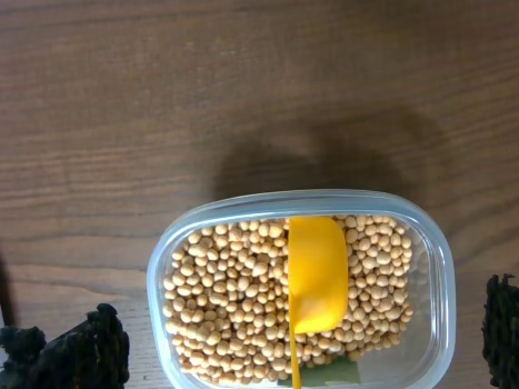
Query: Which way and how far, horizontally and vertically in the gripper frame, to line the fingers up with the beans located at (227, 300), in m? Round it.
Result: It's 0.04 m to the left and 0.06 m down.
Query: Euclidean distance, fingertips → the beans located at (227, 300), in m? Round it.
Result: Looks like 0.11 m.
